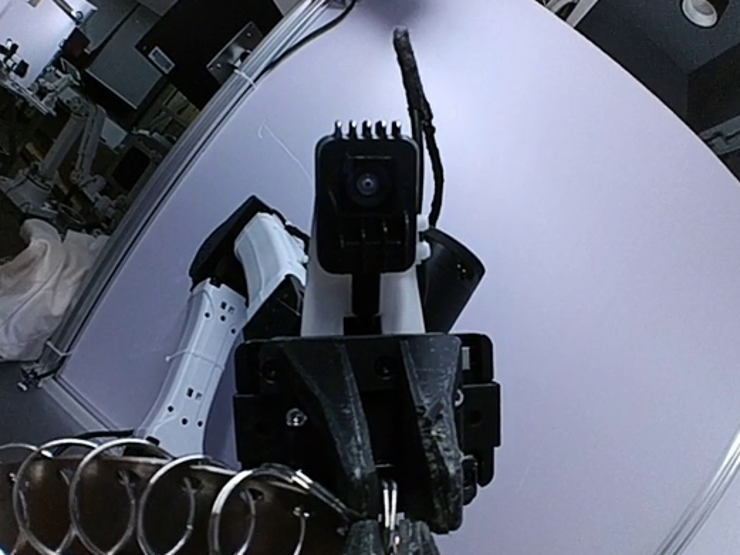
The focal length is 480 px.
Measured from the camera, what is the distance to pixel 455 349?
0.16m

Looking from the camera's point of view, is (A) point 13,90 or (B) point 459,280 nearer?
(B) point 459,280

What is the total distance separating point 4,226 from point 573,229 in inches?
135.13

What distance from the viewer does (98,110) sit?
106.2 centimetres

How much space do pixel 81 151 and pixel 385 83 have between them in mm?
867

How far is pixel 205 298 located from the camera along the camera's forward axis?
0.48 meters

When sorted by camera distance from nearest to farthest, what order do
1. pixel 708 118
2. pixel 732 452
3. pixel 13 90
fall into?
1. pixel 732 452
2. pixel 708 118
3. pixel 13 90

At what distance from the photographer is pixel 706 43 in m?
2.27

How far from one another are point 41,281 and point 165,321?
0.19m

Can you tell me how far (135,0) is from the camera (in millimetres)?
4907

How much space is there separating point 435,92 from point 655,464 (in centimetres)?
68.5

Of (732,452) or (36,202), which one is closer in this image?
(732,452)

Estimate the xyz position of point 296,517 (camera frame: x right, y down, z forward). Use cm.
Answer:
(-2.0, 6.4, 11.6)

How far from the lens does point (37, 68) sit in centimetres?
309.1

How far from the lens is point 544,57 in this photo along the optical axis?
65.4 cm

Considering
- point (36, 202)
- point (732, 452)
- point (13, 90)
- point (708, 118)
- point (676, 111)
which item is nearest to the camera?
point (732, 452)

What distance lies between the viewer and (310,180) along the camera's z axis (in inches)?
25.17

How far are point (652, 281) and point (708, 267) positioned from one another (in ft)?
0.41

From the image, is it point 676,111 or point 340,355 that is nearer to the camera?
point 340,355

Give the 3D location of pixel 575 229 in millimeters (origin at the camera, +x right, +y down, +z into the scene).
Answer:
(298, -71, 653)

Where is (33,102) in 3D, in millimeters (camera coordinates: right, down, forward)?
(-2663, -1378, 3003)

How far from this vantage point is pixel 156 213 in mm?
628

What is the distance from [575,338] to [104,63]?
242.34 inches
